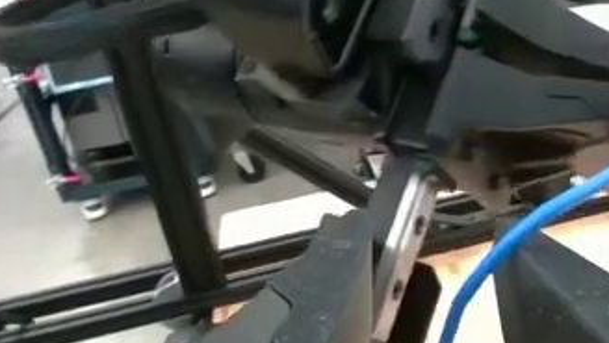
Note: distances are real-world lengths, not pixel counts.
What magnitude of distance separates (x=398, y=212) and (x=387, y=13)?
57mm

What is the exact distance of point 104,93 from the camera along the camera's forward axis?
8.037ft

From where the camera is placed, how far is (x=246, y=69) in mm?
206

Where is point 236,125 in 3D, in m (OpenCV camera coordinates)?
(-0.028, -0.020, 0.258)

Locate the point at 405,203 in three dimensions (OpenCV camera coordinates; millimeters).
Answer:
(30, 9, 173)

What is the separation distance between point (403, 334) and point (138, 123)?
383 millimetres

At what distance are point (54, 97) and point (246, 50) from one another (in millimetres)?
2441

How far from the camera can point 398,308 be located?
18.7 centimetres

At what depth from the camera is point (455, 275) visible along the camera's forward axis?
1.852 feet

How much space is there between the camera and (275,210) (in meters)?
0.749

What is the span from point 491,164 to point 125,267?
2141 millimetres

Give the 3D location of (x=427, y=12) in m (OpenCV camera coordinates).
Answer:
(0.035, -0.045, 0.163)

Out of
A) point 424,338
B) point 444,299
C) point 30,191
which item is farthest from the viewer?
point 30,191

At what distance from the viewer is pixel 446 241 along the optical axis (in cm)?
59.6

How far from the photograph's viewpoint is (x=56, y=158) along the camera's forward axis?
250.7cm

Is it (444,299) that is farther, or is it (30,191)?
(30,191)

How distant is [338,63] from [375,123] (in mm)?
21

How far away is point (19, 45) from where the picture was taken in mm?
172

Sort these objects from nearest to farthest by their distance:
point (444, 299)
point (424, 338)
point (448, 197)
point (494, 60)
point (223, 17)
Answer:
point (223, 17) → point (494, 60) → point (424, 338) → point (444, 299) → point (448, 197)

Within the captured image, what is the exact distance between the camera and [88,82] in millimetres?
2289

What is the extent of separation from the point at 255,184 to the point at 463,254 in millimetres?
1976

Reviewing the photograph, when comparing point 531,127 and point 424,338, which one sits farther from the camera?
point 424,338

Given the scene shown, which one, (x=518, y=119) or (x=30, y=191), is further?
(x=30, y=191)
